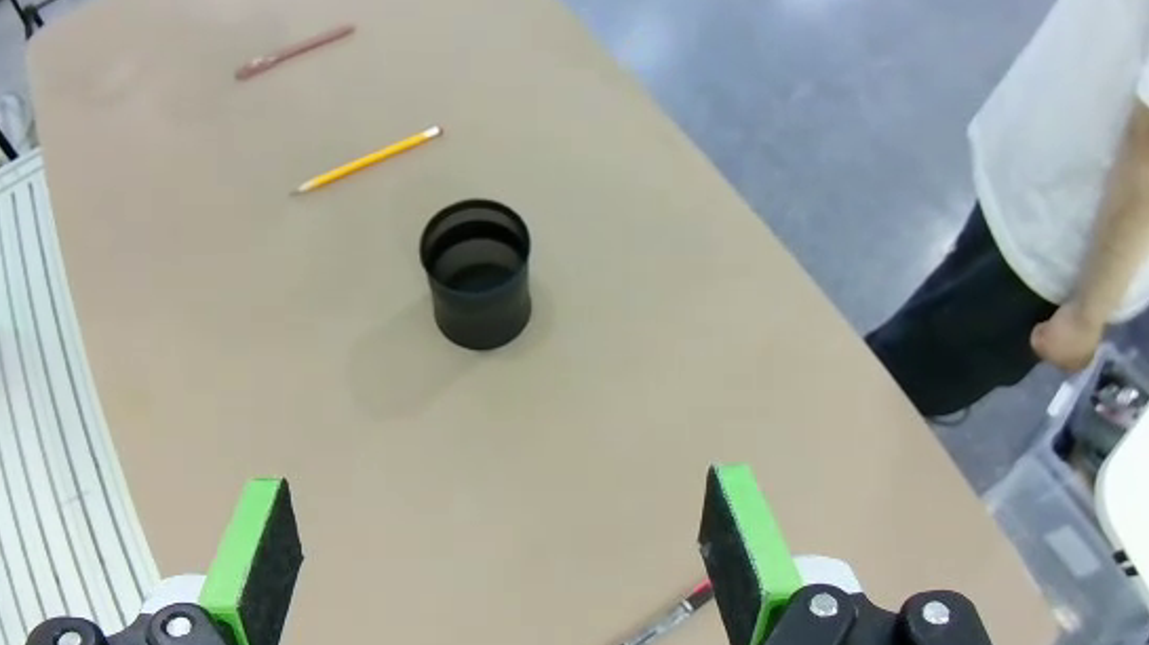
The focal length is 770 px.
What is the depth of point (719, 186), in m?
0.690
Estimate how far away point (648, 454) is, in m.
0.572
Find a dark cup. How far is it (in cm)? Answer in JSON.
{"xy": [475, 243], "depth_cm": 61.4}
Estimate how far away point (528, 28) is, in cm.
80.6
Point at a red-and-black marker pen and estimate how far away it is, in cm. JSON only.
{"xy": [682, 608], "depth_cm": 50.5}
